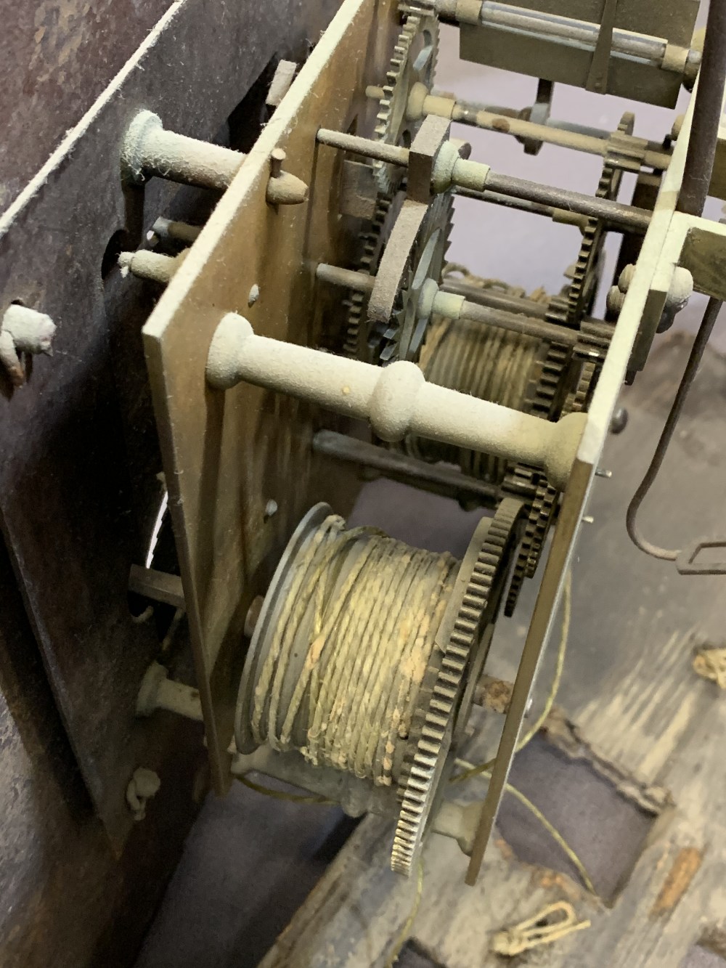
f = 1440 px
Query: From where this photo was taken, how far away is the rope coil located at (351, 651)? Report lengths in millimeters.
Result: About 240 millimeters
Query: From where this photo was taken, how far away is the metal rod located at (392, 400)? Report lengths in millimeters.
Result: About 197 millimeters
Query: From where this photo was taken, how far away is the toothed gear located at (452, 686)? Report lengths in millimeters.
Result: About 228 millimeters
